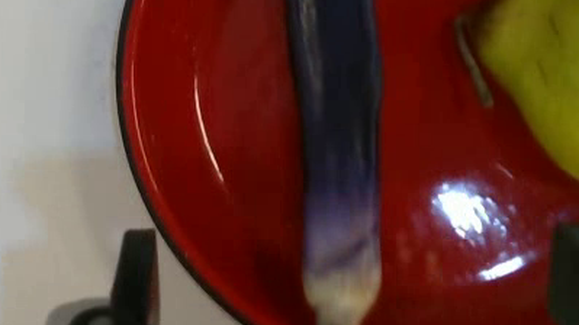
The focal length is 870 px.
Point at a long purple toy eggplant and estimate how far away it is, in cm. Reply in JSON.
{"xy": [333, 44], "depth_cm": 34.7}
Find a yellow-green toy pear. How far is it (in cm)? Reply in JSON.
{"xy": [578, 79], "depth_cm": 30.8}
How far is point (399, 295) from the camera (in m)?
0.360
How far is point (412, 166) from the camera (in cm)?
36.9
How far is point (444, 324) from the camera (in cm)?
35.1
